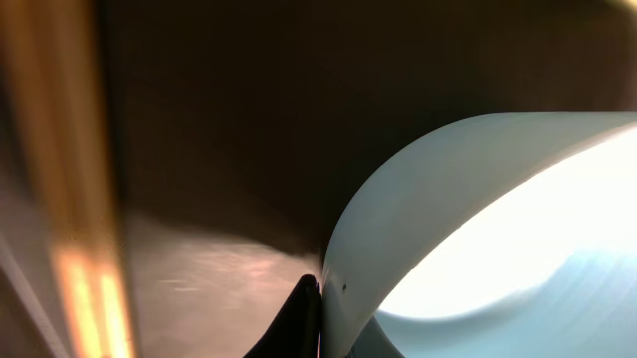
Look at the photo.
Q1. the depth at the point at (x=320, y=225)?
[a] 6.7 cm
[b] 10.0 cm
A1. b

Q2. From this vantage point, how far off is the point at (x=288, y=263)?
[a] 5.2 cm
[b] 3.7 cm
[c] 10.3 cm
[d] 7.3 cm
A2. c

Q3. Range to the point at (x=201, y=261)?
[a] 9.5 cm
[b] 20.1 cm
[c] 6.5 cm
[d] 13.8 cm
A3. a

Q4. Determine the additional camera distance of the point at (x=573, y=254) over the point at (x=126, y=32).
[a] 2.9 cm
[b] 1.4 cm
[c] 5.8 cm
[d] 11.5 cm
A4. c

Q5. Please report the distance between the lens and the point at (x=597, y=201).
[a] 11.4 cm
[b] 5.9 cm
A5. a

Q6. Depth estimate for the point at (x=85, y=96), please.
[a] 7.0 cm
[b] 4.1 cm
[c] 1.3 cm
[d] 2.3 cm
A6. a

Q7. Can you estimate how far the point at (x=85, y=96) is from the point at (x=126, y=32)?
[a] 6.0 cm
[b] 3.2 cm
[c] 1.7 cm
A7. c

